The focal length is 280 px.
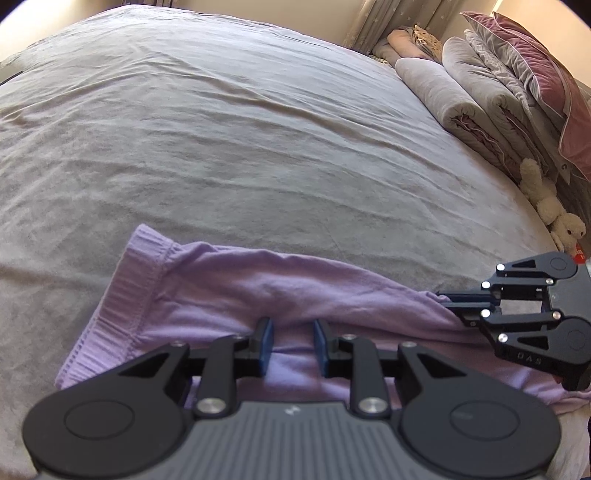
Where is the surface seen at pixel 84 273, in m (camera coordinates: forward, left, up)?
(0.131, 0.124, -0.008)

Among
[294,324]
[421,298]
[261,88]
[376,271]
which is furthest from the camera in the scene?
[261,88]

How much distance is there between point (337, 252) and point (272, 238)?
52mm

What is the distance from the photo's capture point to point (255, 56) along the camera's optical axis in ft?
1.60

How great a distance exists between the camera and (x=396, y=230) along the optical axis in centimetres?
25.6

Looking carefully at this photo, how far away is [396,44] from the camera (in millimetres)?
1404

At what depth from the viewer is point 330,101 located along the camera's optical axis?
1.370 feet

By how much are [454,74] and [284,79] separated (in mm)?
715

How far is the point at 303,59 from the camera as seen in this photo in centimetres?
58.5

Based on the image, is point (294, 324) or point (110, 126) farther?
point (110, 126)

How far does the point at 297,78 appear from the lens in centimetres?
45.4

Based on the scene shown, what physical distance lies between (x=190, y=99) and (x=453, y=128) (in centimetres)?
68.8

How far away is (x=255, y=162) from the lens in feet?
0.81

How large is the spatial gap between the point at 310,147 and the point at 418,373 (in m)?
0.28

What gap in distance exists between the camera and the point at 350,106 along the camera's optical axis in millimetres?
441

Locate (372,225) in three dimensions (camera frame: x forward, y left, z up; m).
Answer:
(0.248, -0.075, 0.032)

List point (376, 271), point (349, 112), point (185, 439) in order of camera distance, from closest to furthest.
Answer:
point (185, 439) < point (376, 271) < point (349, 112)

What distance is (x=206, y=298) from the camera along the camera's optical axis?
14.8cm

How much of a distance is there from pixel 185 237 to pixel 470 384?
173 millimetres

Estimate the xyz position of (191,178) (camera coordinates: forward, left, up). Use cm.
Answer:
(20.8, 8.2, 6.6)

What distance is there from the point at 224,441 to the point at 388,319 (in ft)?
0.49

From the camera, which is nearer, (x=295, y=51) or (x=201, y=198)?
(x=201, y=198)

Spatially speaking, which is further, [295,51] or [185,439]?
[295,51]
